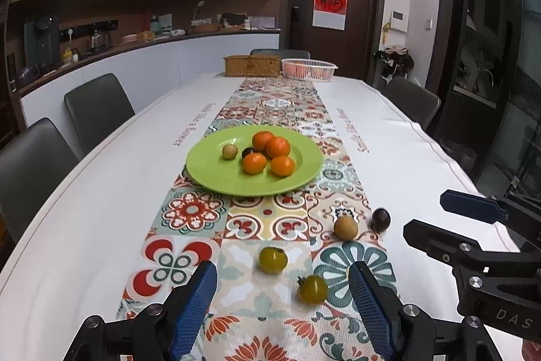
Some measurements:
Q: In the real world, how wide is the green tomato at pixel (273, 258)?
A: 2.8 centimetres.
Q: Is the dark fruit at pixel (380, 217) farther from the camera than the white basket, or is it the other way around?
A: The white basket.
Q: ok so the wicker box at pixel (258, 65) and the green tomato at pixel (273, 258), which one is further away from the camera in this shot
A: The wicker box.
Q: Quick one: depth of the green plate?
A: 34.2 centimetres.
